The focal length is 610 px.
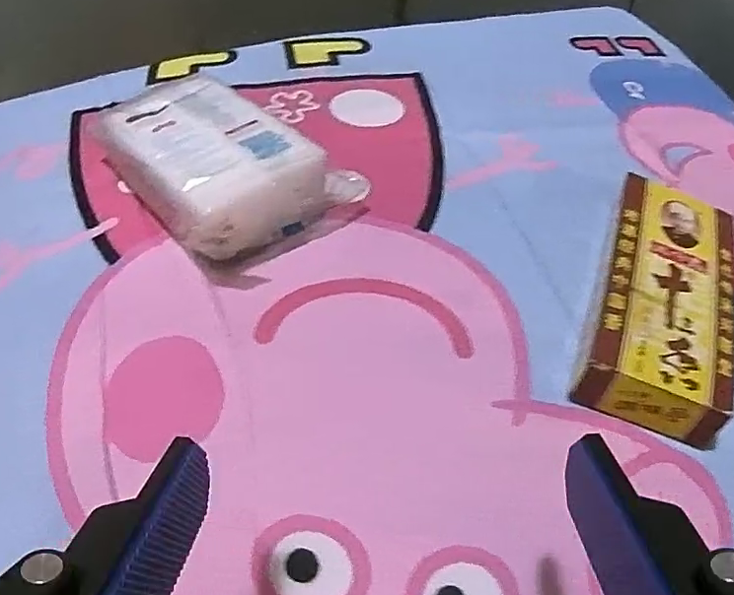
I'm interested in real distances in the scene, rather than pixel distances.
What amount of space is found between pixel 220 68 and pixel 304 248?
172 millimetres

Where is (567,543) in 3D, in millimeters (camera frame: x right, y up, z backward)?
(64, -79, -174)

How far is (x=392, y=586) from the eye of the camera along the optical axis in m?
0.164

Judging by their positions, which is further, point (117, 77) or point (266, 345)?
point (117, 77)

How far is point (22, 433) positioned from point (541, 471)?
18.0cm

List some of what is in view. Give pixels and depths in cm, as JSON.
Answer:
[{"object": "white plastic-wrapped tissue pack", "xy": [222, 166], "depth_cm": 22.8}]

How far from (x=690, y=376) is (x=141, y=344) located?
198 millimetres

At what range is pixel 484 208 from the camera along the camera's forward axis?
0.272 m

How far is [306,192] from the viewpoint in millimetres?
239

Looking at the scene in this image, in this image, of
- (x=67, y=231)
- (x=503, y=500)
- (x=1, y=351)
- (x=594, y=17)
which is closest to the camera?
(x=503, y=500)

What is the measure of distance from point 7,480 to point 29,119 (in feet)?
0.755

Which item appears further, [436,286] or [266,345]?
[436,286]

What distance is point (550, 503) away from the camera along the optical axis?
18.3 cm

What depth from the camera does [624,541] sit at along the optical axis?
0.275ft

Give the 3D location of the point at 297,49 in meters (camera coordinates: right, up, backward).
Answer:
(-0.046, 0.161, -0.368)

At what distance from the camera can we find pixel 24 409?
0.189m

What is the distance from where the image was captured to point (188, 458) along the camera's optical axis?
0.351 feet

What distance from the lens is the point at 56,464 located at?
178 mm
